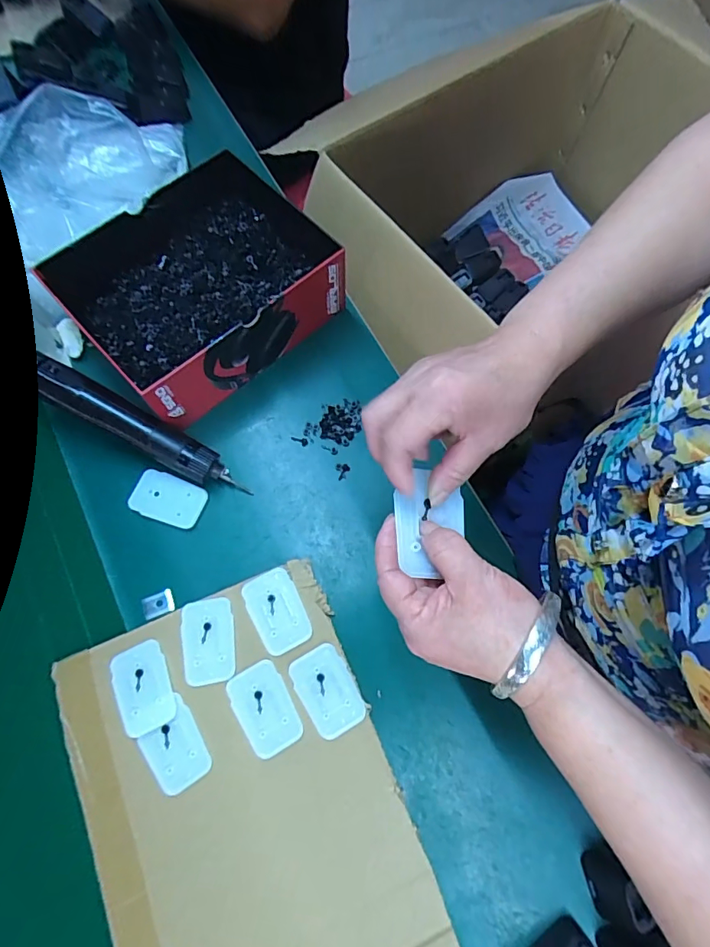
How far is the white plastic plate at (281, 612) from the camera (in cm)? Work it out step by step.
Edges: (259, 575), (295, 648)
True size: about 7.4 cm
Size in the image = sqrt((295 - 259)^2 + (648 - 575)^2) = 81 px
Focal length: about 480 px
Depth = focal length * true size / size in the image = 480 * 7.4 / 81 = 43.9 cm
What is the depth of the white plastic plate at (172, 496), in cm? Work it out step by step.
Edges: (135, 486), (201, 515)
True size: about 7.1 cm
Size in the image = sqrt((201 - 135)^2 + (515 - 486)^2) = 72 px
Depth = focal length * true size / size in the image = 480 * 7.1 / 72 = 47.3 cm
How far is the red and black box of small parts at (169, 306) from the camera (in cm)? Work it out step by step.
Edges: (106, 360), (300, 212)
True size: about 26.2 cm
Size in the image = sqrt((300 - 106)^2 + (360 - 212)^2) = 244 px
Depth = focal length * true size / size in the image = 480 * 26.2 / 244 = 51.5 cm
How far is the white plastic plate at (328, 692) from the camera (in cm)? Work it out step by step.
Edges: (306, 653), (349, 731)
True size: about 7.7 cm
Size in the image = sqrt((349 - 306)^2 + (731 - 653)^2) = 89 px
Depth = focal length * true size / size in the image = 480 * 7.7 / 89 = 41.5 cm
